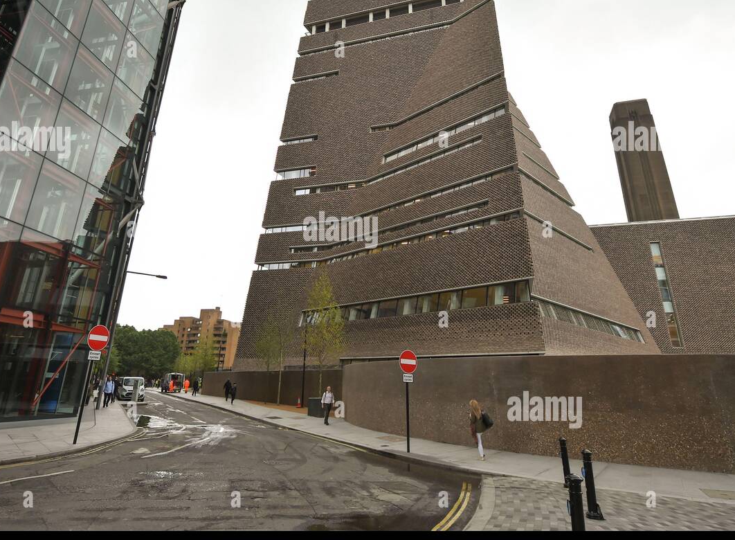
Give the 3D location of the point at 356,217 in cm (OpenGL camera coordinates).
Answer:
(-112, 509, -3761)

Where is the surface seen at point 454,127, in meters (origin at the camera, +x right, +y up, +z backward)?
(6.99, 11.62, -32.49)

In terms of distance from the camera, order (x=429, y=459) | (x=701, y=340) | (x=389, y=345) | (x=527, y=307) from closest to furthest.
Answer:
(x=429, y=459)
(x=527, y=307)
(x=389, y=345)
(x=701, y=340)

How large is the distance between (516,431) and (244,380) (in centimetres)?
3115

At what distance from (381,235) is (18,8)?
25.5 metres

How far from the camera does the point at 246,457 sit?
1040 cm

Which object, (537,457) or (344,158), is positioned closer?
(537,457)

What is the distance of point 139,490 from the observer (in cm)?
650

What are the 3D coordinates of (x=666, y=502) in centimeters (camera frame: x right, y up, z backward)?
(520, -406, -736)

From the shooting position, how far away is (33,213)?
15122mm

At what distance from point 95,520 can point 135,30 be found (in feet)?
84.3

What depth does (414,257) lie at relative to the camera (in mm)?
29713

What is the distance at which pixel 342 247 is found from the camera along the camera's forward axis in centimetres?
3739

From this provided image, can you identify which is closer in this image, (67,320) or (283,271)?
(67,320)

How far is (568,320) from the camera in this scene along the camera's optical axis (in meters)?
23.9

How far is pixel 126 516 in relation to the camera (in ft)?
16.8

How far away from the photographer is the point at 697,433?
10456mm

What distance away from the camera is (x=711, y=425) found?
1034cm

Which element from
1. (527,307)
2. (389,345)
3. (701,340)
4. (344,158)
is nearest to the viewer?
(527,307)

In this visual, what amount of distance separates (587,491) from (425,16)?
52.2 meters

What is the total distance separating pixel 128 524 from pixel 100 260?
59.8ft

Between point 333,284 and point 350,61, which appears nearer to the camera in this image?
point 333,284

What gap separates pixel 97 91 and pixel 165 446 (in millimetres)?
17432
